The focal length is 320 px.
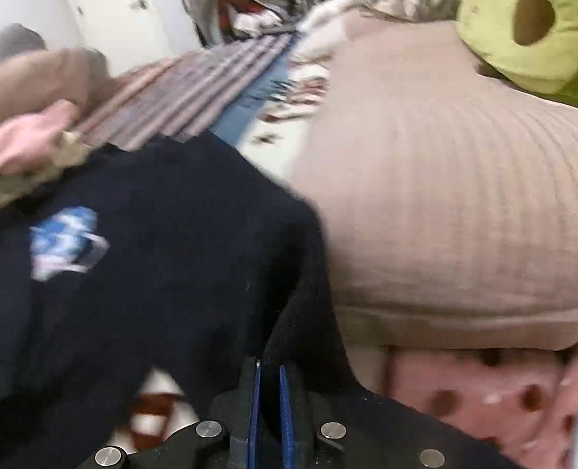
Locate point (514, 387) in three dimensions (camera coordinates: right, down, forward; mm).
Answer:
(136, 82, 138)

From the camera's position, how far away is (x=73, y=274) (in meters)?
0.274

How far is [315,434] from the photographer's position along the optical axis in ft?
0.222

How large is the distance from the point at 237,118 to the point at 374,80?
0.237 metres

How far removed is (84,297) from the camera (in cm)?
24.4

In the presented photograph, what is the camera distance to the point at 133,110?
724mm

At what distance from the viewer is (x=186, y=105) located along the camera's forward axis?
2.084 feet

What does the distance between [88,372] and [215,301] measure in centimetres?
11.4

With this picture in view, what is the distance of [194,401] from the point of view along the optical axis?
0.171 m

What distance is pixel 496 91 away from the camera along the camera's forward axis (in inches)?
10.68

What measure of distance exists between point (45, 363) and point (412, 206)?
11.17 inches

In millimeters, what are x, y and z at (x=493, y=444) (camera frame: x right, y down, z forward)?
(114, 105, 119)

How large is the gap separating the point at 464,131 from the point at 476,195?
0.189ft

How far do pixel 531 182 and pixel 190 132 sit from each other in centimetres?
49.5

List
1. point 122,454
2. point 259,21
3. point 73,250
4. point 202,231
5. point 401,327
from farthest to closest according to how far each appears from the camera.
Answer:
1. point 259,21
2. point 73,250
3. point 202,231
4. point 401,327
5. point 122,454

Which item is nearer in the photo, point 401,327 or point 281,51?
point 401,327

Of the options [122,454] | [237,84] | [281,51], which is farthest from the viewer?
[281,51]

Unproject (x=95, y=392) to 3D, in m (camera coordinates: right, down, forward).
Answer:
(-0.138, 0.109, 0.178)

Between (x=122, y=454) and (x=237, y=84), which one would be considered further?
(x=237, y=84)

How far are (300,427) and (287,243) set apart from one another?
0.295 ft

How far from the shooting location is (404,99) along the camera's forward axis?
0.291 meters

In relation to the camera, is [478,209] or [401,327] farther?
[401,327]

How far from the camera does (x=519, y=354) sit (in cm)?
15.1
